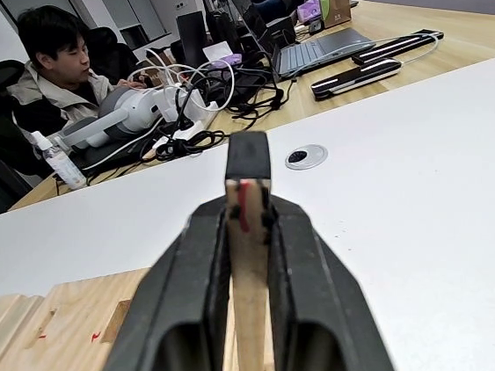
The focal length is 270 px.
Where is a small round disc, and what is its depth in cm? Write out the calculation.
Location: (307, 156)
Endpoints: (285, 164), (326, 150)
Size in the image = √((326 - 285)² + (164 - 150)²) = 43 px
Actual size ≈ 5.7 cm
Depth = focal length · actual size / size in the image = 270 · 5.7 / 43 = 35.8 cm
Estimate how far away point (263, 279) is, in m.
0.090
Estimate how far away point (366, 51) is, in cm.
64.9
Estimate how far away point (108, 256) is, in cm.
34.5
